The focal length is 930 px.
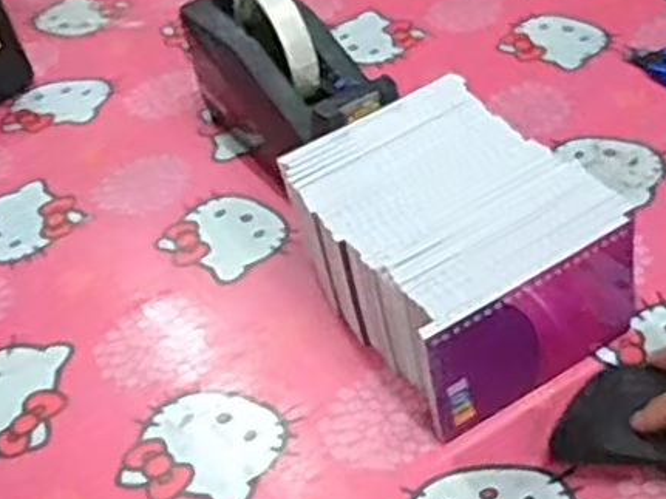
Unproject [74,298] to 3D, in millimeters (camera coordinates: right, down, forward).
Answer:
(-164, 31, 609)

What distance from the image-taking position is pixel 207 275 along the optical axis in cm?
60.6

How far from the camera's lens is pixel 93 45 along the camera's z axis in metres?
0.845

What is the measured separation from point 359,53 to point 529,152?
0.281 m

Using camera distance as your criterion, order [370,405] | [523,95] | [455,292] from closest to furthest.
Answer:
[455,292], [370,405], [523,95]

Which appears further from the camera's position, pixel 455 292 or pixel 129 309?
pixel 129 309

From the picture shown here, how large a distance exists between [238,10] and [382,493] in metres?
0.348

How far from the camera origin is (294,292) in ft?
1.911

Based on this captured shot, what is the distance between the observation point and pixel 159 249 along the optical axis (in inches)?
24.84

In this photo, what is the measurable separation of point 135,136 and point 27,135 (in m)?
0.091

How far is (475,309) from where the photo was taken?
457 millimetres

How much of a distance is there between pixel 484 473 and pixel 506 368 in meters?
0.060

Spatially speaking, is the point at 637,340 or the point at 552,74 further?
the point at 552,74

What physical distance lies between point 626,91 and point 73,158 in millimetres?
422

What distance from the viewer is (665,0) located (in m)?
0.757

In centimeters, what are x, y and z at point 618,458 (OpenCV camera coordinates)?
(14.5, 10.6, 46.4)

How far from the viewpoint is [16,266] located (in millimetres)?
642

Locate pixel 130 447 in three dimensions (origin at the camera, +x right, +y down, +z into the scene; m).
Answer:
(-0.110, 0.108, 0.520)

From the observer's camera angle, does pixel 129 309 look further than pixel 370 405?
Yes

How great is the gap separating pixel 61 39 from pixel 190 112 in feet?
0.664

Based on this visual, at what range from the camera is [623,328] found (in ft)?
1.714

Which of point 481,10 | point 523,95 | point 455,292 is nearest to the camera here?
point 455,292

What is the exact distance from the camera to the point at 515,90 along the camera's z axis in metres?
0.705
